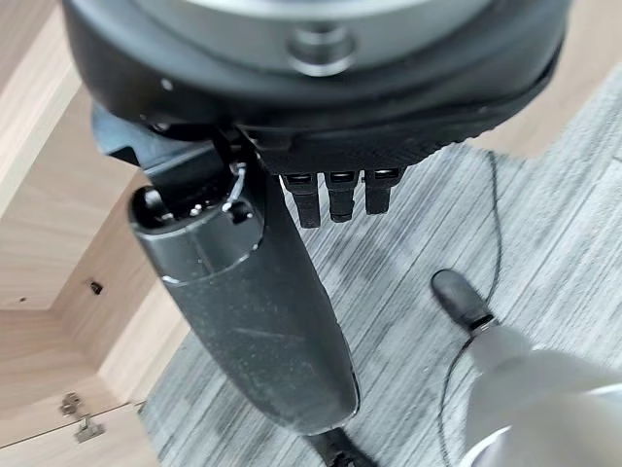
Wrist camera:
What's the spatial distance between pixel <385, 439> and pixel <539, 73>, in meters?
roughly 0.667 m
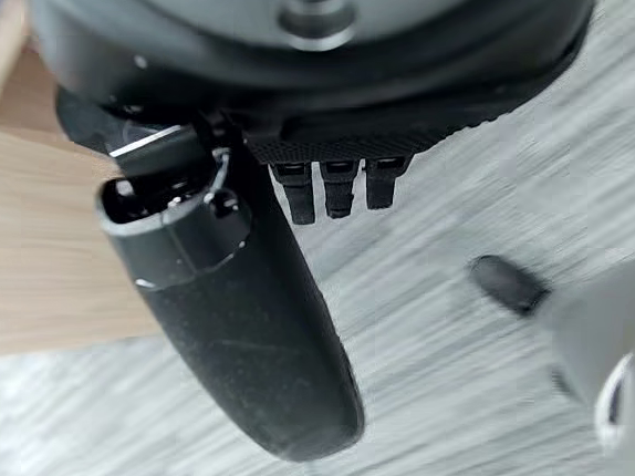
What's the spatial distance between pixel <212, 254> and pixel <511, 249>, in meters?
roughly 0.613 m
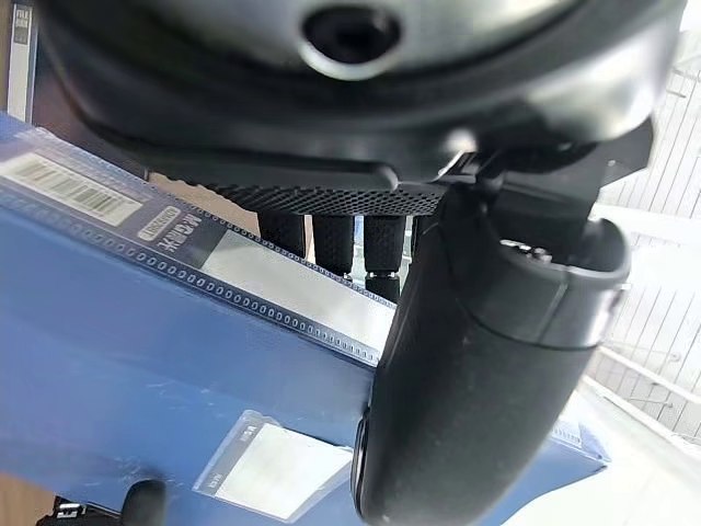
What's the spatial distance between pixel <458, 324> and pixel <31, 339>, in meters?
roughly 0.129 m
